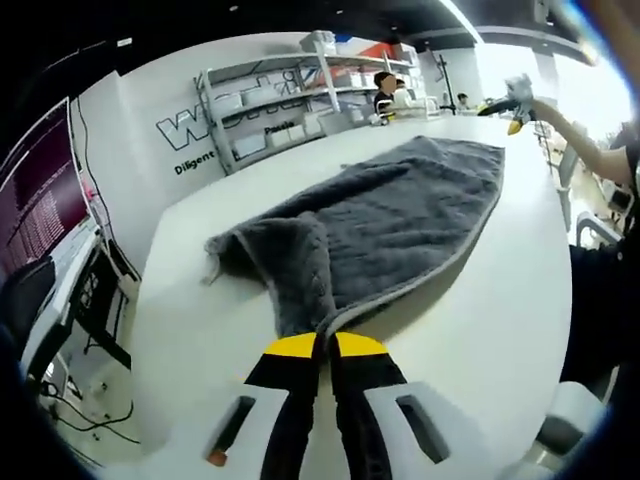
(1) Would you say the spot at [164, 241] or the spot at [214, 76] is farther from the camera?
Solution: The spot at [214, 76] is the farther one.
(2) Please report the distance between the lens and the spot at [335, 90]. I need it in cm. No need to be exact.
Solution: It's 225 cm away.
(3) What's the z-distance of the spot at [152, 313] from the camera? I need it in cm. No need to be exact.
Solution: I'd say 20 cm.
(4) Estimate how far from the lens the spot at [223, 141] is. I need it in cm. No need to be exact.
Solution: I'd say 175 cm.
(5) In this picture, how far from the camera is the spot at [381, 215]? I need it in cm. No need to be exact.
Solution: Roughly 25 cm.
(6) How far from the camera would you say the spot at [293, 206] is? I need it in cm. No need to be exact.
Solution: Depth: 31 cm.
